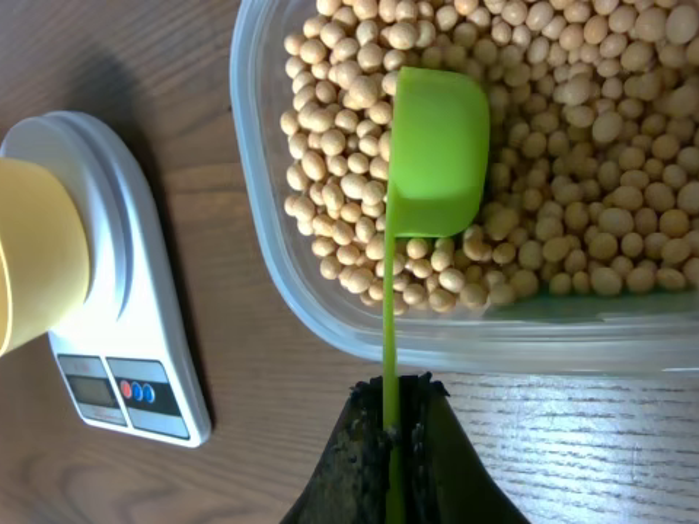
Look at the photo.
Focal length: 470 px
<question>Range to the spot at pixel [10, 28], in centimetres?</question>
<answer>roughly 36.6 centimetres</answer>
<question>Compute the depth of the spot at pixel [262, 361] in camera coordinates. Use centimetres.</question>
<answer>roughly 26.9 centimetres</answer>
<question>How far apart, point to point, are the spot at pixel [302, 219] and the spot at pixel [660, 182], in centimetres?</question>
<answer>roughly 9.6 centimetres</answer>
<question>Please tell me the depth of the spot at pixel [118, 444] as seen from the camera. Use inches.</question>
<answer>roughly 15.4 inches</answer>
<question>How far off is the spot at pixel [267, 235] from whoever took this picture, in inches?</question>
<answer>roughly 5.6 inches</answer>
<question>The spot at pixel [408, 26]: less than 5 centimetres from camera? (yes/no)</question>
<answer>no</answer>
